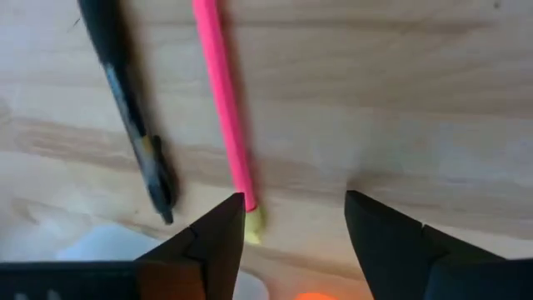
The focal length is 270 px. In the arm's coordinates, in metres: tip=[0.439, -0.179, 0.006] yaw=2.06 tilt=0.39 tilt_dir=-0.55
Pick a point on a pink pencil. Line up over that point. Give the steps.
Pink pencil: pixel (243, 180)
Where the gripper would land: (293, 199)
Gap right in the image ~ -0.017 m
Gap up in the image ~ 0.013 m
Image right, in the arm's axes = (cos(yaw), sin(yaw)) = (cos(2.06), sin(2.06)) = (-0.470, 0.883)
Image up, in the arm's axes = (-sin(yaw), cos(yaw)) = (-0.883, -0.470)
Move = gap right * image right + gap up * image up = -0.017 * (-0.470, 0.883) + 0.013 * (-0.883, -0.470) = (-0.003, -0.021) m
Goal = tip + move = (0.439, -0.179) + (-0.003, -0.021) = (0.436, -0.200) m
Length of the move = sqrt((-0.003)**2 + (-0.021)**2) = 0.021 m
Lined up to begin with (within 0.02 m)? 0.021 >= 0.02, so no
